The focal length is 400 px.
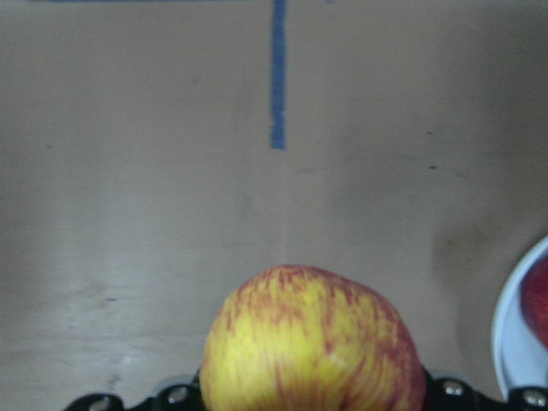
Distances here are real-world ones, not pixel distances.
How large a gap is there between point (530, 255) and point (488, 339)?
7.1 cm

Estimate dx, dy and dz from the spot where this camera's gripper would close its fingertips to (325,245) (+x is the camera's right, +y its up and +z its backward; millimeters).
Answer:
(24, 31, -120)

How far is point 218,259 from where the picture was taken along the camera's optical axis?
0.278 m

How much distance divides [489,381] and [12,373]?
1.145ft

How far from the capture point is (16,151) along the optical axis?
26.3 cm

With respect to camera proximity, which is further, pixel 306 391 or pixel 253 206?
pixel 253 206

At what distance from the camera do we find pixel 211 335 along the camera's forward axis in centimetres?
12.4

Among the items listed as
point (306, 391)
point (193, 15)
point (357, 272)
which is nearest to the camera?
point (306, 391)

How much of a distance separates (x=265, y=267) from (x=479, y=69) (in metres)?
0.201

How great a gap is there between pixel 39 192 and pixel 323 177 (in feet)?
0.630

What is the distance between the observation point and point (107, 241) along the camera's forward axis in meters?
0.273

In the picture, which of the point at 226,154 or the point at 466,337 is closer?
the point at 226,154

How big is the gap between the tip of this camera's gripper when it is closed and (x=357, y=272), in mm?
133

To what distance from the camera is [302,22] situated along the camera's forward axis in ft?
0.863

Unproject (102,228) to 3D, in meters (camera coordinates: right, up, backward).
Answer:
(-0.118, -0.015, -0.272)

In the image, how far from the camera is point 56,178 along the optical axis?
0.267m

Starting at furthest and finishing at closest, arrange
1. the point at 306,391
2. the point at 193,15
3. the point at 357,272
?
1. the point at 357,272
2. the point at 193,15
3. the point at 306,391

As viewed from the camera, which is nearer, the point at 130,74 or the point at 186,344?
the point at 130,74

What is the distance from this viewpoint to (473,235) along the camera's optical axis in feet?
0.935

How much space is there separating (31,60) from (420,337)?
0.329 m

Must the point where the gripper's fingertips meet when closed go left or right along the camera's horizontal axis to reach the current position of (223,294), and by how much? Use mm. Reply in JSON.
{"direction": "left", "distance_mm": 48}

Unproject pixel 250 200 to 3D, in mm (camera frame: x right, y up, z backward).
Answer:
(-17, 4, -275)

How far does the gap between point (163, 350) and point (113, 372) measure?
0.039m

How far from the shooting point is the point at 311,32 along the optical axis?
0.264 metres

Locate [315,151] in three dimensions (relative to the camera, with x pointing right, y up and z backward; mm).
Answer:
(28, 38, -273)

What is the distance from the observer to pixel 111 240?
10.75 inches

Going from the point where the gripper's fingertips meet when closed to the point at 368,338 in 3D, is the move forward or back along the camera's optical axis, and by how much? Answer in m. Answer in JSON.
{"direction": "back", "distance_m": 0.052}
